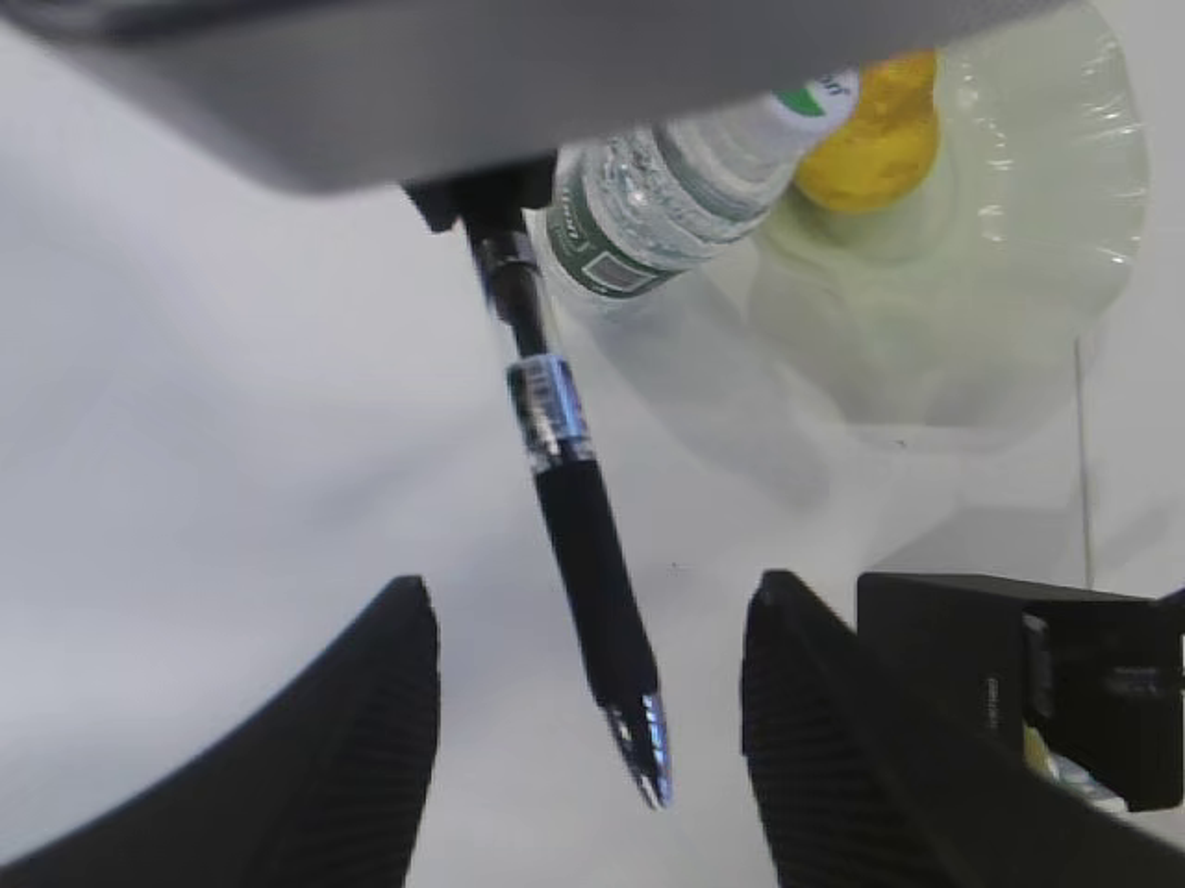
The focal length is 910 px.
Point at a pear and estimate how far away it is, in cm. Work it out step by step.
Pixel: (874, 150)
Edges: (836, 212), (936, 61)
Span in the image = sqrt((936 - 836)^2 + (212 - 61)^2) = 181 px
Real span: about 7.3 cm
Depth = focal length * real span / span in the image = 910 * 7.3 / 181 = 36.7 cm
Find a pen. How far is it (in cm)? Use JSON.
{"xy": [574, 498], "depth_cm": 16.4}
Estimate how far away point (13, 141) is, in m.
0.338
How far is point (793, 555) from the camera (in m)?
0.413
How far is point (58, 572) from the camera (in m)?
0.327
